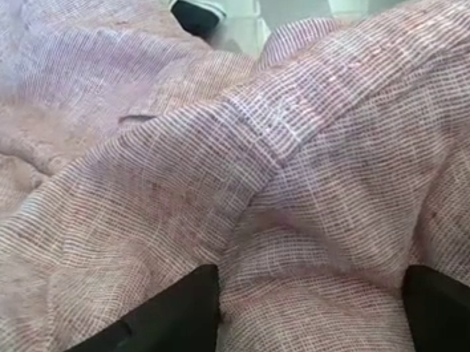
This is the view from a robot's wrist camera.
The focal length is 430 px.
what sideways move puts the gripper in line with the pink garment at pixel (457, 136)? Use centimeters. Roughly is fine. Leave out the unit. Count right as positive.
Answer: +3
